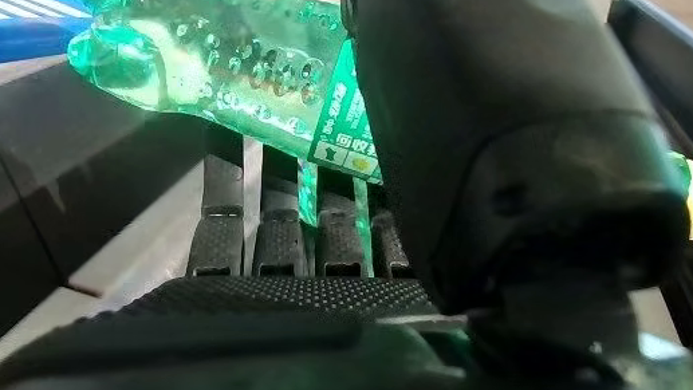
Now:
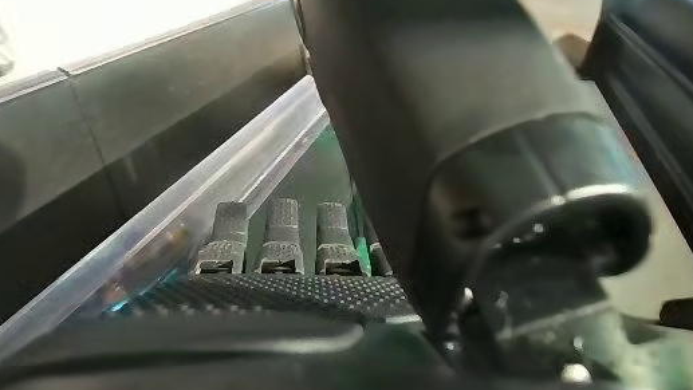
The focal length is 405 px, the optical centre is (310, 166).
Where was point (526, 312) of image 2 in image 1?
on the gripper
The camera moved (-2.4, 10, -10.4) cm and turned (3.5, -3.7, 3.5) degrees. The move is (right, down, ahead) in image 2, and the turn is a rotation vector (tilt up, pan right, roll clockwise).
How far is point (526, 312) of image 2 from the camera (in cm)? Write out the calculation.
Match in image 1: it moves with the camera, so can't triangulate
Estimated depth ~ 5.0 cm
